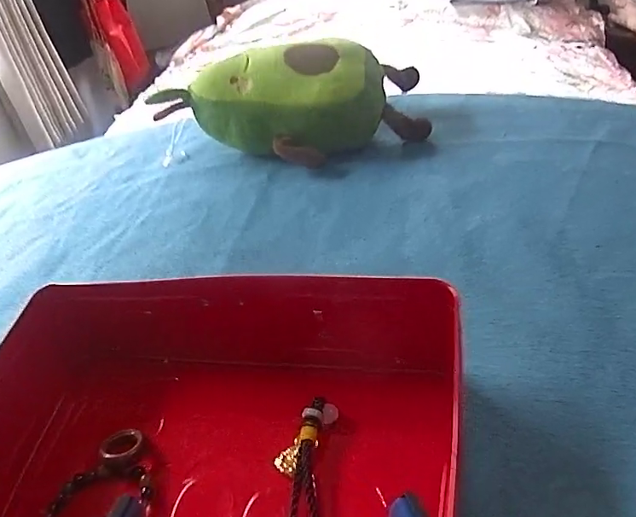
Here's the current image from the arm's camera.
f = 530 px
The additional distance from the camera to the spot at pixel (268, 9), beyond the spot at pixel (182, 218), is 1733 millimetres.
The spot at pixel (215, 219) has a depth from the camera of 433 millimetres.
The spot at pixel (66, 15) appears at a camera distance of 1945 millimetres.
